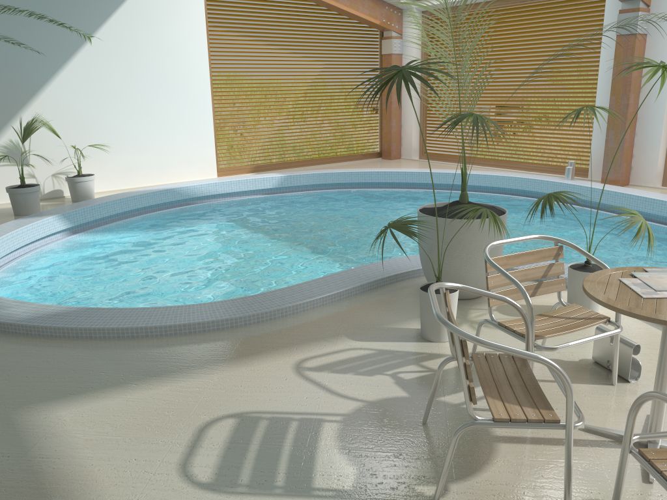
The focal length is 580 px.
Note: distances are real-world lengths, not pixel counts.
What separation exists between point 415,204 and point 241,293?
14.8 ft

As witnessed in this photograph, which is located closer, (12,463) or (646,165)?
(12,463)

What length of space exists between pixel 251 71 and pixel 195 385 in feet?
29.0

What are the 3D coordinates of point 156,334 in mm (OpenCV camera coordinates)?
(-1160, 551, 3774)

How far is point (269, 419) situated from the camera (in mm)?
2810

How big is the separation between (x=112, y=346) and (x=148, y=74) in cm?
678

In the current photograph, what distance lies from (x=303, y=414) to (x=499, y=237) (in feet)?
6.78

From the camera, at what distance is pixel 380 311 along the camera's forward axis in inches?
163

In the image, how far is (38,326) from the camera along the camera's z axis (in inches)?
150

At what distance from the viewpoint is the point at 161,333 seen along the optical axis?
12.4 feet

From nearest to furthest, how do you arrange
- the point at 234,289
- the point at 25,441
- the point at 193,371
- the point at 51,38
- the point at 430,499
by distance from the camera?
the point at 430,499, the point at 25,441, the point at 193,371, the point at 234,289, the point at 51,38

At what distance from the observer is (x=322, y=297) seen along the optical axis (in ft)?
13.9

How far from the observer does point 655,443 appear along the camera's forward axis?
8.23ft

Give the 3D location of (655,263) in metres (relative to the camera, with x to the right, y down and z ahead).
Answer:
(3.30, 0.14, 5.91)

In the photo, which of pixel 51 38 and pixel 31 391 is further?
pixel 51 38

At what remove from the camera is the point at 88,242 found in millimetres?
7223

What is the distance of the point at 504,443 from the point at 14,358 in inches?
113

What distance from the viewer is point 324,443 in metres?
2.62

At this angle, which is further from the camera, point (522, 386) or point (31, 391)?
point (31, 391)

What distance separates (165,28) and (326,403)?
8162 millimetres

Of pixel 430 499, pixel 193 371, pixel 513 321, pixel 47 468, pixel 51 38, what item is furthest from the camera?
pixel 51 38

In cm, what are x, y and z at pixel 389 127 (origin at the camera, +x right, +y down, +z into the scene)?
(120, -262, 1240)

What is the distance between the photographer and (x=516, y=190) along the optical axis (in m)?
9.63
